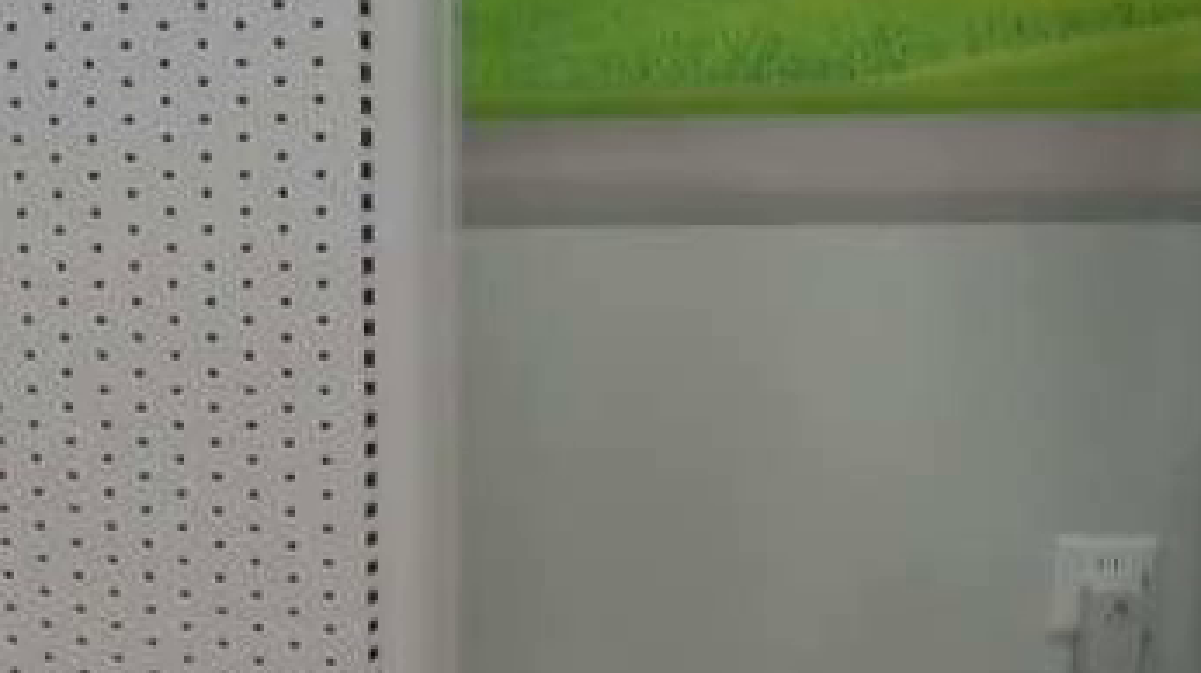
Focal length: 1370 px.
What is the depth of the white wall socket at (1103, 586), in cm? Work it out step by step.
Real span ≈ 7.9 cm
Edge pixels: (1053, 586), (1154, 586)
Apparent span = 1154 - 1053 = 101 px
Depth = focal length · real span / apparent span = 1370 · 7.9 / 101 = 107.2 cm
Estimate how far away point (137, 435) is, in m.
0.631
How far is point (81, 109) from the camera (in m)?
0.604
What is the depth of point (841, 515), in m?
1.146
